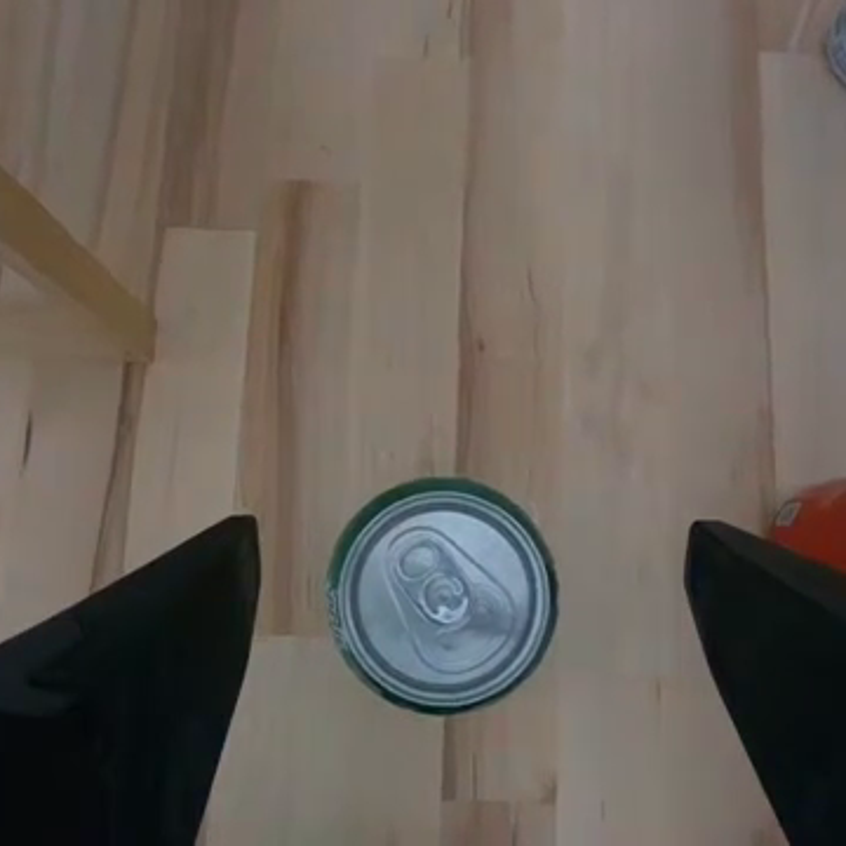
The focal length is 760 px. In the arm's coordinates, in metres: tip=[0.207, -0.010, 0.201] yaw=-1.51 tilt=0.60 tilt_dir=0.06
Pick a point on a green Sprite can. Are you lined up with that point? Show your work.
Green Sprite can: pixel (442, 586)
Where the gripper would land if lowered vertically: (464, 592)
Gap right in the picture: about -0.005 m
Gap up in the picture: about 0.001 m
Picture right, in the arm's axes = (cos(yaw), sin(yaw)) = (cos(-1.51), sin(-1.51)) = (0.061, -0.998)
Picture up, in the arm's axes = (-sin(yaw), cos(yaw)) = (0.998, 0.061)
Move = gap right * picture right + gap up * picture up = -0.005 * (0.061, -0.998) + 0.001 * (0.998, 0.061) = (0.001, 0.005) m
New position = tip + move = (0.207, -0.010) + (0.001, 0.005) = (0.208, -0.005) m
Distance to move = sqrt(0.001^2 + 0.005^2) = 0.005 m
Lined up (within 0.02 m)? 0.005 < 0.02, so yes
